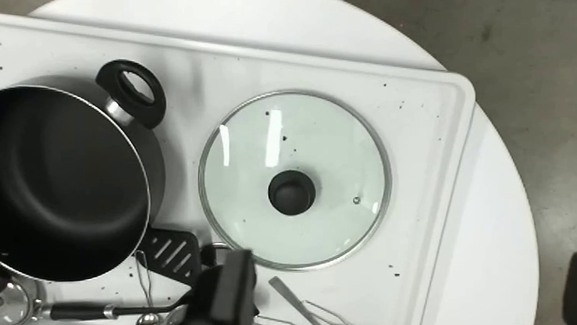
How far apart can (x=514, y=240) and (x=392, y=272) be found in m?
0.164

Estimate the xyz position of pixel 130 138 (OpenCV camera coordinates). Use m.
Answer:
(-0.174, -0.026, 0.639)

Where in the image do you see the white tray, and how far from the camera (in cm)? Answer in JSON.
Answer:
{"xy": [416, 151], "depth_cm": 71.4}

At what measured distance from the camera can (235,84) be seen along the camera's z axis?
2.355 ft

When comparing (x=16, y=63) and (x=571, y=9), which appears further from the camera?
(x=571, y=9)

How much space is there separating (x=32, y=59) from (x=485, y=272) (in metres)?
0.641

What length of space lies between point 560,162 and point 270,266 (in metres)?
0.986

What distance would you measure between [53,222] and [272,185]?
32.0cm

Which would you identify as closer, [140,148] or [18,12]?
[140,148]

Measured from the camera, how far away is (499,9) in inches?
52.98

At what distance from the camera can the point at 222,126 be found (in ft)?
2.412

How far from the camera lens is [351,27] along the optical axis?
0.681 meters

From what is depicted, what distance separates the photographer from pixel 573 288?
15.4 centimetres

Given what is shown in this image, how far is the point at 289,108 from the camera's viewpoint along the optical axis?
0.719 meters

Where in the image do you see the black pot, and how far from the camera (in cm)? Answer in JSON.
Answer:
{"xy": [53, 182], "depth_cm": 79.0}

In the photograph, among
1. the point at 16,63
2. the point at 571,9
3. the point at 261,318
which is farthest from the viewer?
the point at 571,9

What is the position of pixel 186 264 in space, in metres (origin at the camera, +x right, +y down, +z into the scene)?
(-0.138, 0.139, 0.772)

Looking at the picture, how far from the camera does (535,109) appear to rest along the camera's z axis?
1408 millimetres

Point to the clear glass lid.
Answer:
[296, 180]

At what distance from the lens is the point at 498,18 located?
1352 mm
